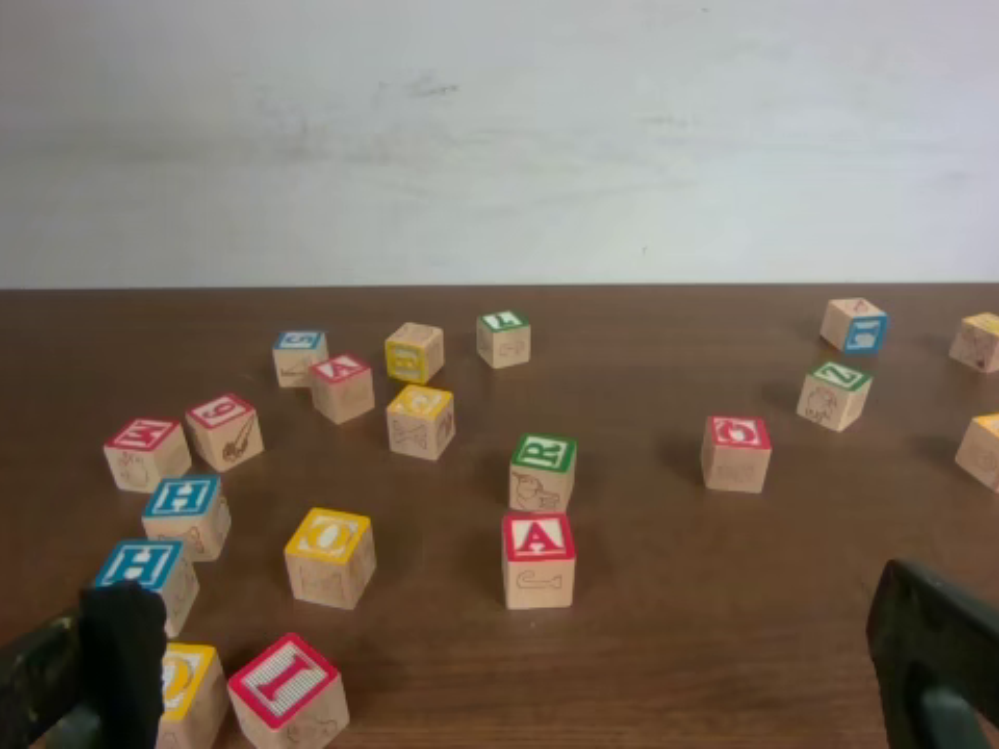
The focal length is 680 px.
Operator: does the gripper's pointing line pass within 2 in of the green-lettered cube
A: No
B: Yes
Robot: A
